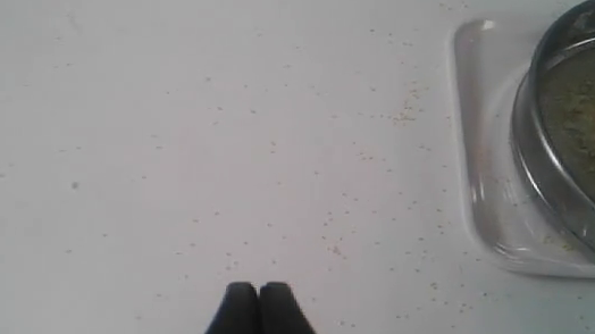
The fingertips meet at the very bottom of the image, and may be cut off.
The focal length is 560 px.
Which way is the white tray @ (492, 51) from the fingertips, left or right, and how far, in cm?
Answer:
Right: 17.7 centimeters.
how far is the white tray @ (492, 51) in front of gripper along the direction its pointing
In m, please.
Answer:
About 0.319 meters.
